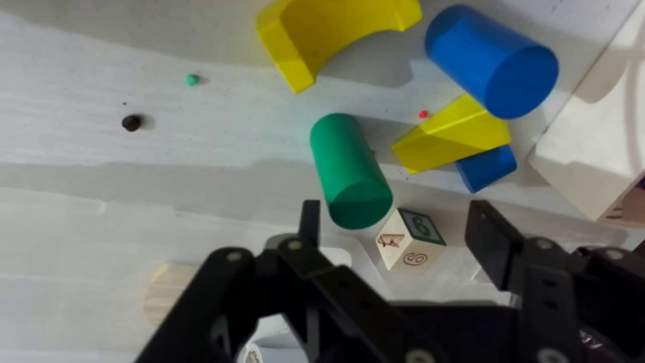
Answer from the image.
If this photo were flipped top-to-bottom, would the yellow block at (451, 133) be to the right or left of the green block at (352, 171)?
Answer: right
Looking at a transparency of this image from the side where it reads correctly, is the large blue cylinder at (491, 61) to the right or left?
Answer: right
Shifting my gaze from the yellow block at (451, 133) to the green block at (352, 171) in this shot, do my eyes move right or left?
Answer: left
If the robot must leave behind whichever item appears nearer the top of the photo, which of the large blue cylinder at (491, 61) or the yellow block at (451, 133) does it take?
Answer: the yellow block
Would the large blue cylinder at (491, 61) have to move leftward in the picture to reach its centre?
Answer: yes
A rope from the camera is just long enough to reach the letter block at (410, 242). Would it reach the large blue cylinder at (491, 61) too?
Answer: yes
